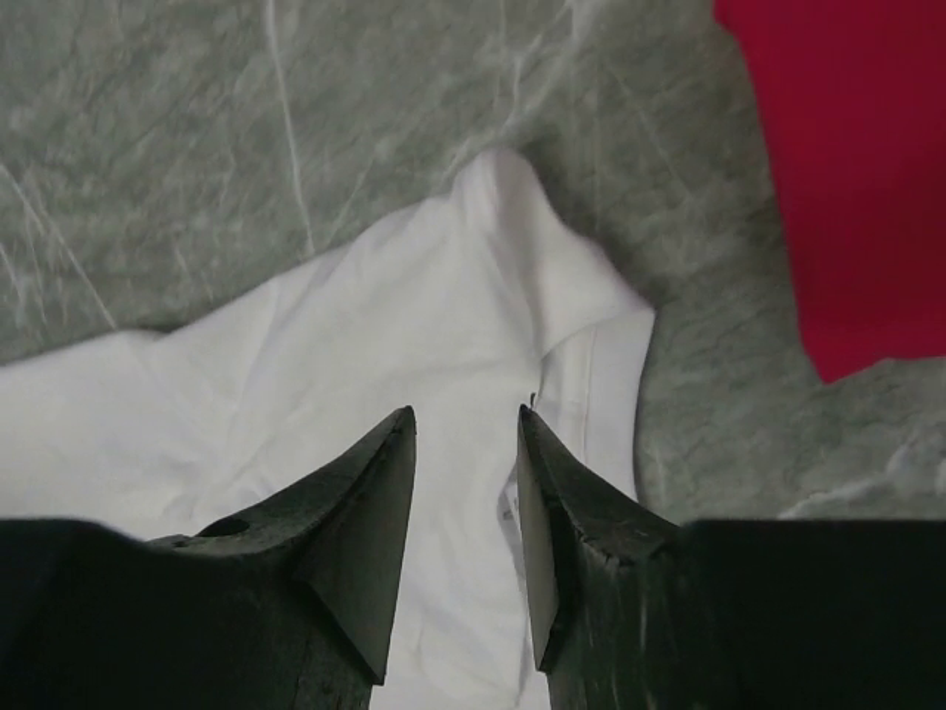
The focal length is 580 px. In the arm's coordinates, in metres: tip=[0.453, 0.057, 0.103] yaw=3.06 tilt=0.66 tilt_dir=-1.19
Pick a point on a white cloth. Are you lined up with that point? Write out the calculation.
White cloth: at (467, 303)
Spot straight below the gripper: (542, 341)
Error right in the picture ≈ -0.022 m
Error up in the picture ≈ 0.016 m
Picture right, in the arm's axes = (cos(yaw), sin(yaw)) = (cos(3.06), sin(3.06)) = (-0.997, 0.082)
Picture up, in the arm's axes = (-sin(yaw), cos(yaw)) = (-0.082, -0.997)
Move = error right · picture right + error up · picture up = -0.022 · (-0.997, 0.082) + 0.016 · (-0.082, -0.997) = (0.021, -0.018) m
New position = tip + move = (0.453, 0.057) + (0.021, -0.018) = (0.474, 0.039) m
Distance to move = √(0.021² + (-0.018)²) = 0.028 m
Lined up (within 0.02 m)? 0.028 ≥ 0.02, so no
